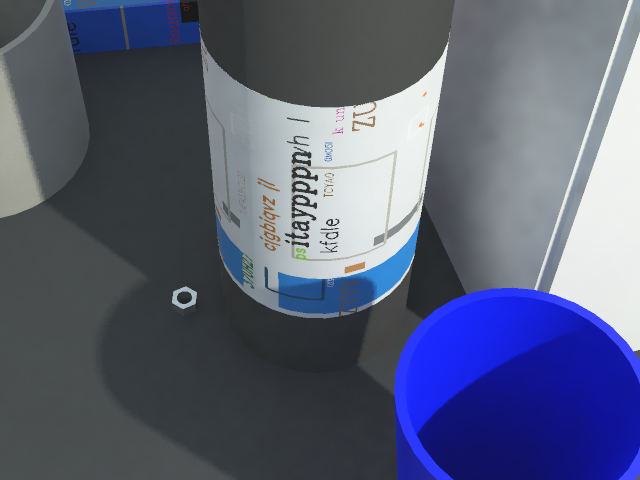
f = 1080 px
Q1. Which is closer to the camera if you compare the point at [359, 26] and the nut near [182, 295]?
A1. point at [359, 26]

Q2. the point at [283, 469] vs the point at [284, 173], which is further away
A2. point at [283, 469]

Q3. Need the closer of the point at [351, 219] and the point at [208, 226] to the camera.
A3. point at [351, 219]

